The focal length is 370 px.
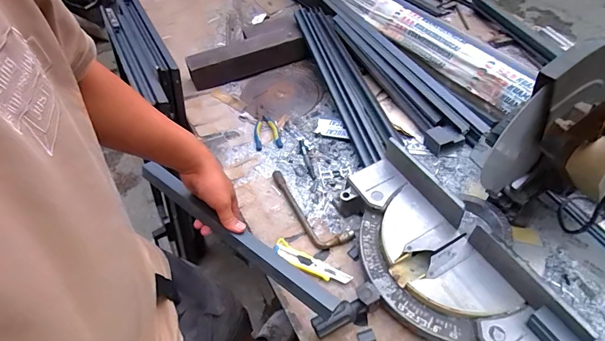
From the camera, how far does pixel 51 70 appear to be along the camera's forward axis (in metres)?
0.300

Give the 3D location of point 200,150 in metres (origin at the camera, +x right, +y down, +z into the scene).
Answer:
(-0.160, -0.031, 0.576)

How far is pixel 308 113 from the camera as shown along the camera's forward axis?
3.562ft

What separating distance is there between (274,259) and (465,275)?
34.8cm

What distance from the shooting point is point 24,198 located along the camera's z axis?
9.11 inches

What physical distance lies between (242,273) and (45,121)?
132.0 cm

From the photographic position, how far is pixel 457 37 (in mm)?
1054

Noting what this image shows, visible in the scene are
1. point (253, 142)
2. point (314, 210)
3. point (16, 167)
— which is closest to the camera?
point (16, 167)

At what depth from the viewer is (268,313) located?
1388 millimetres

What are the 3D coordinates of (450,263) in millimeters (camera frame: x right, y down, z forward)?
(269, 170, 668)

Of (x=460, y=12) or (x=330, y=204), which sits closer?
(x=330, y=204)

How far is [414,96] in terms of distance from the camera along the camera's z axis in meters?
1.022

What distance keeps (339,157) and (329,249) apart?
0.267 m

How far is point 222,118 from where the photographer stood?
1.088 meters

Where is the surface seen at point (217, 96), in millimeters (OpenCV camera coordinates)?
(-265, -230, 1143)

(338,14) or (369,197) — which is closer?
(369,197)

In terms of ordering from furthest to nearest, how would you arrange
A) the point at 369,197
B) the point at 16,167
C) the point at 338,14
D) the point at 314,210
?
the point at 338,14
the point at 314,210
the point at 369,197
the point at 16,167

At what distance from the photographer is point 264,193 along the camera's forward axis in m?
0.889

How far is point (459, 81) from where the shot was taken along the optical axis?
1.003 meters

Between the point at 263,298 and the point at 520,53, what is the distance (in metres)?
1.223

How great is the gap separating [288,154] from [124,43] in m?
0.551

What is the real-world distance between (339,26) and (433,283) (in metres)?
0.882

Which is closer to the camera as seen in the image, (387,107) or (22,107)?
(22,107)
